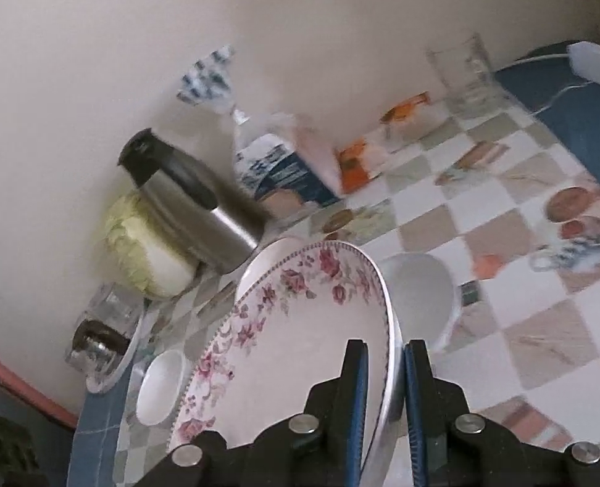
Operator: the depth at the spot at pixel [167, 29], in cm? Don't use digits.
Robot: fifty-two centimetres
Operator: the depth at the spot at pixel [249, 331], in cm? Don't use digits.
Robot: twenty-two centimetres
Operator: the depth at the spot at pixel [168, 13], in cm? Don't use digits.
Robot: fifty-one centimetres
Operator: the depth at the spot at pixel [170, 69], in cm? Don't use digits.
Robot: fifty-seven centimetres
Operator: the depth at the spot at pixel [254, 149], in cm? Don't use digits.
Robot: fifty-three centimetres
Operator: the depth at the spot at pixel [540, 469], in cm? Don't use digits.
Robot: six centimetres
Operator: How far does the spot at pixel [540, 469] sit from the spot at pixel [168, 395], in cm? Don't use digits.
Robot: fifty-four centimetres
